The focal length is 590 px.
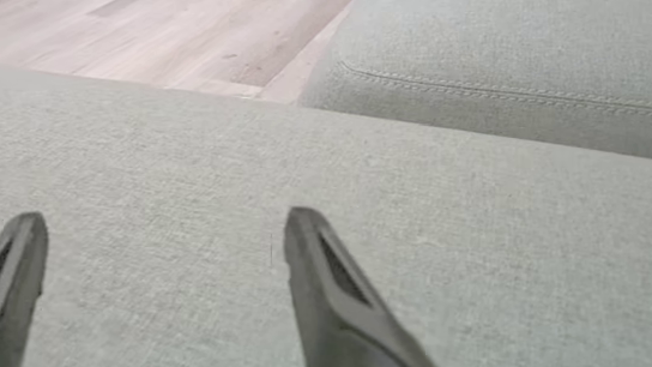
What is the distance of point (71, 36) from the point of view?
1540 mm

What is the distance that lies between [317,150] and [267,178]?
4.4 centimetres

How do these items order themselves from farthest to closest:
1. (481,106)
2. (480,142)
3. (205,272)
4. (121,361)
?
1. (481,106)
2. (480,142)
3. (205,272)
4. (121,361)

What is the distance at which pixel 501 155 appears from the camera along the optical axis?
342 mm

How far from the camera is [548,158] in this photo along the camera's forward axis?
344 mm

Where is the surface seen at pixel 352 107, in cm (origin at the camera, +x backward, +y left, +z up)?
(-55.2, -2.2, 6.8)

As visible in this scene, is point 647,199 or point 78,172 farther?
point 647,199

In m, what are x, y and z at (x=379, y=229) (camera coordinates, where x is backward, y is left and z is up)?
(-0.262, -0.021, -0.019)

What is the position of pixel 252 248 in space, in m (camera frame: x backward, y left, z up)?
(-0.241, 0.029, -0.026)

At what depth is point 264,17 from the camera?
5.568 feet

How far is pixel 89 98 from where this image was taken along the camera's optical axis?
1.246 ft

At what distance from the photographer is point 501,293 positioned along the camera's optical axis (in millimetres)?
234

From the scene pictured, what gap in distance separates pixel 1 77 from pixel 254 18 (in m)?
1.325

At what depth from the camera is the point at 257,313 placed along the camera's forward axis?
0.211 m

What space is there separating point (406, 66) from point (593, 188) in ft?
0.852

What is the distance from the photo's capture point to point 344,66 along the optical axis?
22.32 inches

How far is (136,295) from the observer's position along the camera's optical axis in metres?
0.212

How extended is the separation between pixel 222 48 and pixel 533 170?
1253 mm

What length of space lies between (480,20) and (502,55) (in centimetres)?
5.7

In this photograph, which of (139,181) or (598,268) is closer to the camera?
(598,268)

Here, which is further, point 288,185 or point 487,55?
point 487,55

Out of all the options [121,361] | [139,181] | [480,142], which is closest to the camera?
[121,361]

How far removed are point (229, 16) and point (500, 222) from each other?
1.543 metres
